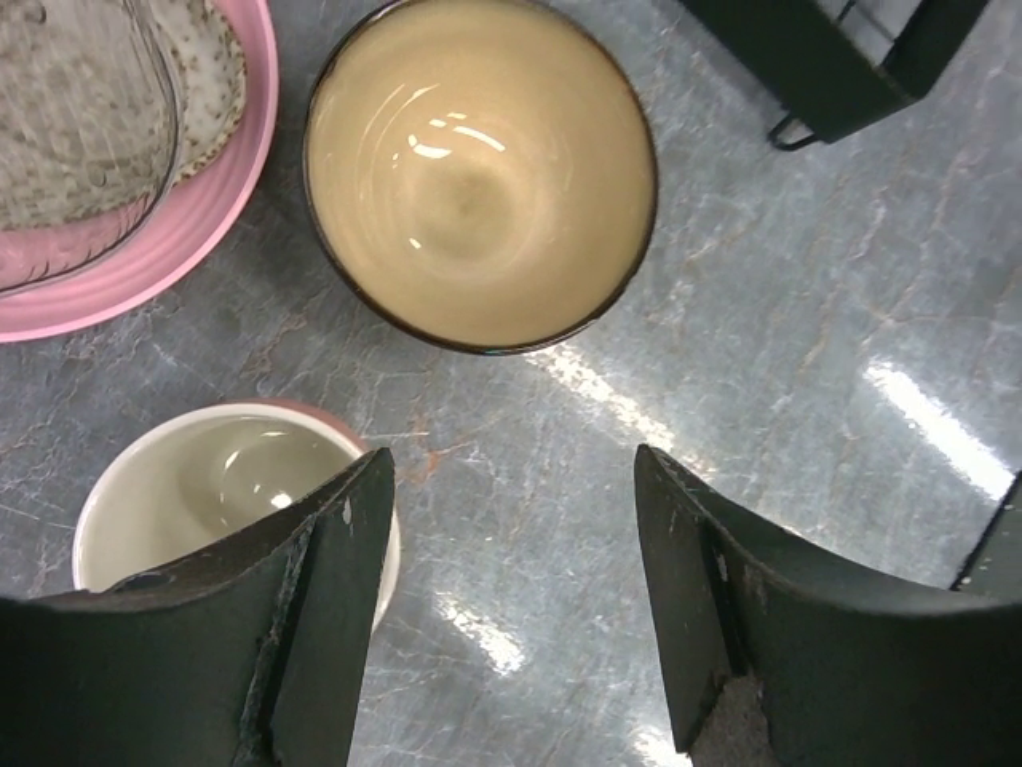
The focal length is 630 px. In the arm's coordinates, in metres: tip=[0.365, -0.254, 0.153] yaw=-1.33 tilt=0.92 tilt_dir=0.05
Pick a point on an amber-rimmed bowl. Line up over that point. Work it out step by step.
Amber-rimmed bowl: pixel (481, 163)
Going straight down, the gripper lands at: (444, 431)
Error right in the image ~ 0.015 m
Error up in the image ~ 0.118 m
Image right, in the arm's axes = (cos(yaw), sin(yaw)) = (cos(-1.33), sin(-1.33)) = (0.238, -0.971)
Image up, in the arm's axes = (-sin(yaw), cos(yaw)) = (0.971, 0.238)
Move = error right * image right + error up * image up = 0.015 * (0.238, -0.971) + 0.118 * (0.971, 0.238) = (0.118, 0.014) m
Target = tip + move = (0.365, -0.254) + (0.118, 0.014) = (0.483, -0.240) m
Distance to move = sqrt(0.118**2 + 0.014**2) = 0.119 m
Lined up to begin with (within 0.02 m)? 0.119 >= 0.02, so no
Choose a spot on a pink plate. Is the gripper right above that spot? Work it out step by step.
Pink plate: pixel (194, 219)
Going straight down, the gripper lands at: (444, 431)
Error right in the image ~ -0.098 m
Error up in the image ~ 0.083 m
Image right, in the arm's axes = (cos(yaw), sin(yaw)) = (cos(-1.33), sin(-1.33)) = (0.238, -0.971)
Image up, in the arm's axes = (-sin(yaw), cos(yaw)) = (0.971, 0.238)
Move = error right * image right + error up * image up = -0.098 * (0.238, -0.971) + 0.083 * (0.971, 0.238) = (0.057, 0.115) m
Target = tip + move = (0.365, -0.254) + (0.057, 0.115) = (0.422, -0.139) m
Distance to move = sqrt(0.057**2 + 0.115**2) = 0.128 m
Lined up (within 0.02 m)? 0.128 >= 0.02, so no
